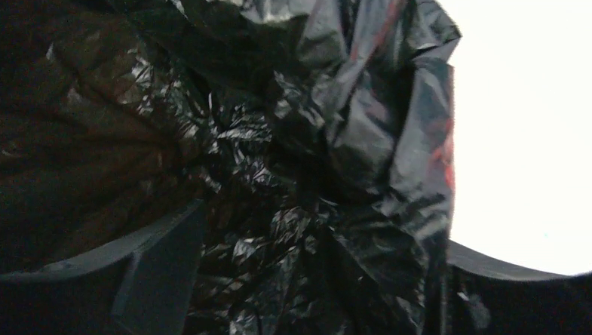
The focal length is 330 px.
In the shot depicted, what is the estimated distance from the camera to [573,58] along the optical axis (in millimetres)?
297

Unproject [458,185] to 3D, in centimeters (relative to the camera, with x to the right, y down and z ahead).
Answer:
(17.4, 2.0, 35.2)

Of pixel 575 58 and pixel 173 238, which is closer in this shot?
pixel 173 238

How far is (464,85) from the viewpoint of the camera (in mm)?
320

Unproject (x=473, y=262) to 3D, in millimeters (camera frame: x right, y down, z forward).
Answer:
(43, 23, 79)

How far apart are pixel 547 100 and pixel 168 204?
351mm

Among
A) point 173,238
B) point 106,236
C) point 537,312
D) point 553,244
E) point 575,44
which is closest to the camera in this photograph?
point 537,312

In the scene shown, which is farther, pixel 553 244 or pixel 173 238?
pixel 553 244

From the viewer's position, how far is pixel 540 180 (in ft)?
1.101

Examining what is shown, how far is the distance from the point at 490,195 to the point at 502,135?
65 millimetres

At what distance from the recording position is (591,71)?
29.8 cm

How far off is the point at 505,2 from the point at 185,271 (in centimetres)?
34.2

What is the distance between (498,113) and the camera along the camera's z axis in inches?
12.72

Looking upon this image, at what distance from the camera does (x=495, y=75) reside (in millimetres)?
313

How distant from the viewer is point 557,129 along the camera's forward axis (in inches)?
12.50

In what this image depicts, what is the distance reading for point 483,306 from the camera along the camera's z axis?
0.063 m

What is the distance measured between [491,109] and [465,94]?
29 mm
